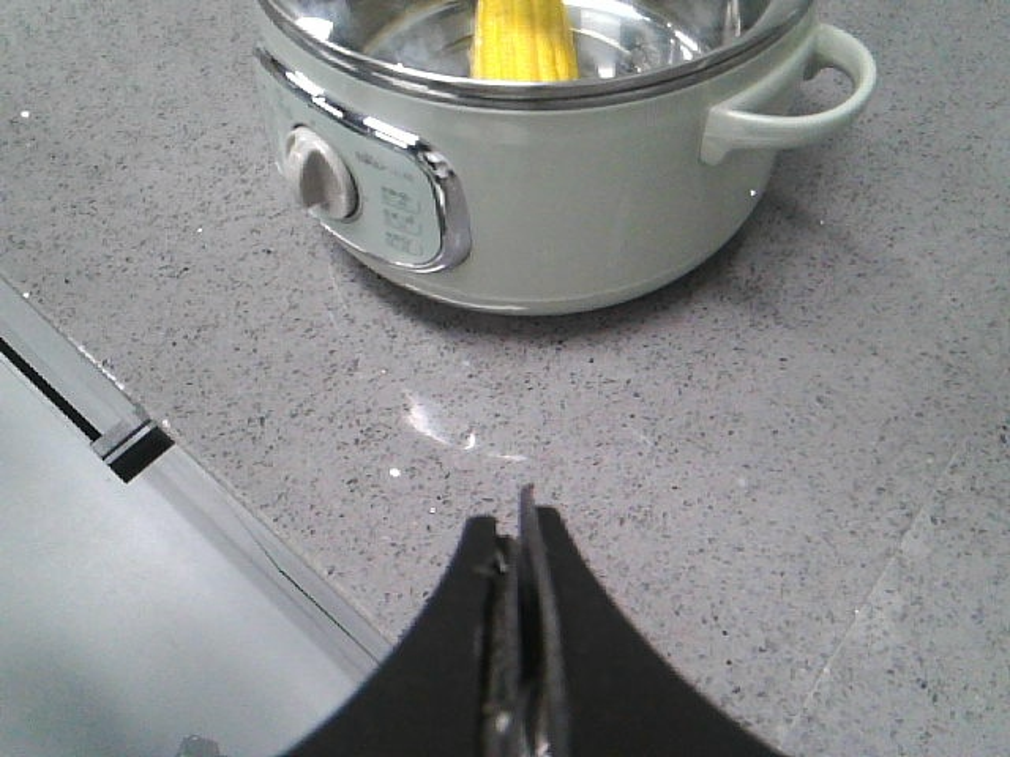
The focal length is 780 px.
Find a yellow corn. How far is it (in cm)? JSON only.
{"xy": [521, 40], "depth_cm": 35.1}
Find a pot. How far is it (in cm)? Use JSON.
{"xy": [553, 205], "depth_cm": 29.4}
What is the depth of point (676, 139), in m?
0.281
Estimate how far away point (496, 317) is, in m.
0.380
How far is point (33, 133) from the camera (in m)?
0.466
